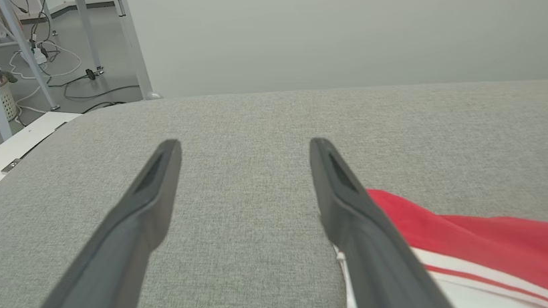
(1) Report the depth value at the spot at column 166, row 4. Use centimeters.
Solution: approx. 59.3 cm
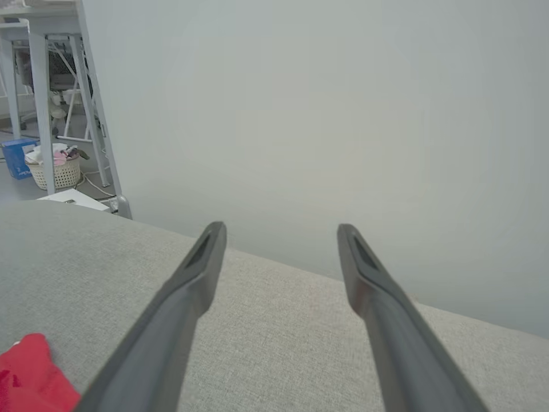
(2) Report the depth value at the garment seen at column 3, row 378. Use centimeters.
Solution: approx. 22.0 cm
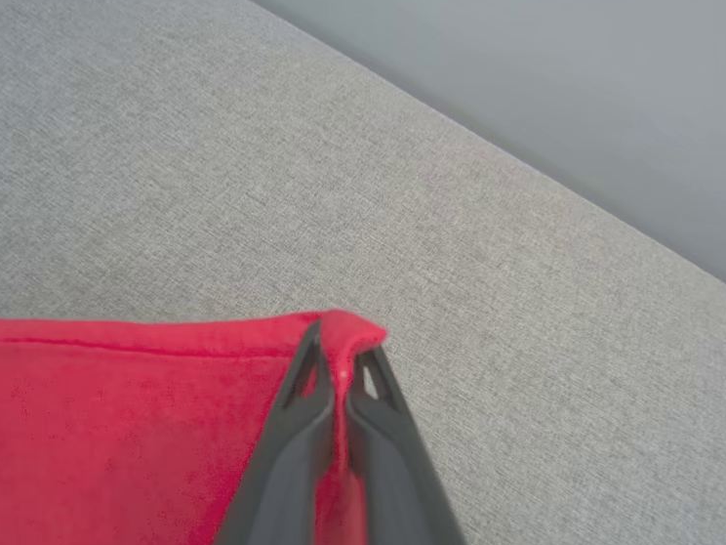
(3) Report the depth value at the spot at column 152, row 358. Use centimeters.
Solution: approx. 17.7 cm
